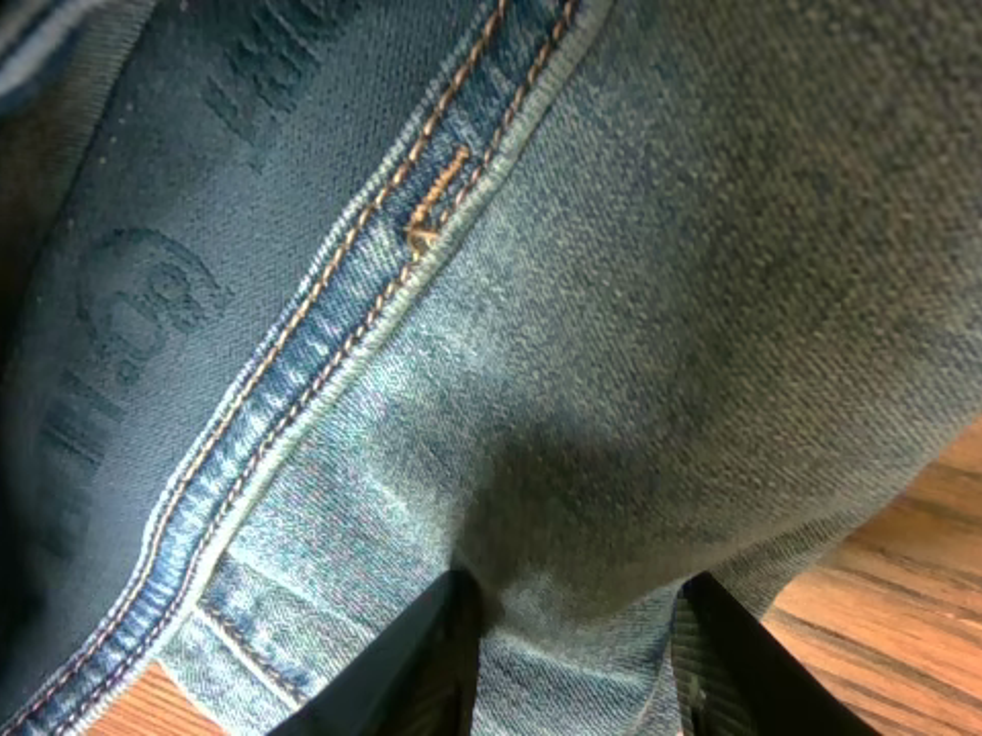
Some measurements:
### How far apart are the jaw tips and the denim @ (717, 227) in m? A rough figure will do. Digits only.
0.06

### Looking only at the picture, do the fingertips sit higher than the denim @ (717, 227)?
no

